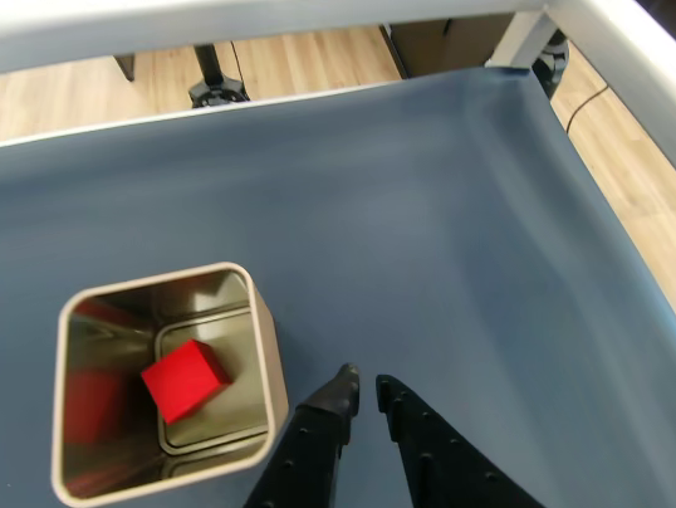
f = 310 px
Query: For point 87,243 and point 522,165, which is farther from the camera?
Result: point 522,165
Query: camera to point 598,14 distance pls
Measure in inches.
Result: 8.5 inches
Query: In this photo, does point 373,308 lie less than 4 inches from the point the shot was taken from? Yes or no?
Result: no
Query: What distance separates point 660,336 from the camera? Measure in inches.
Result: 8.3 inches
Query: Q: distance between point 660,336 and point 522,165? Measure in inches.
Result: 5.7 inches
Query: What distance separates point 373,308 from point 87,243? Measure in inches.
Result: 7.5 inches
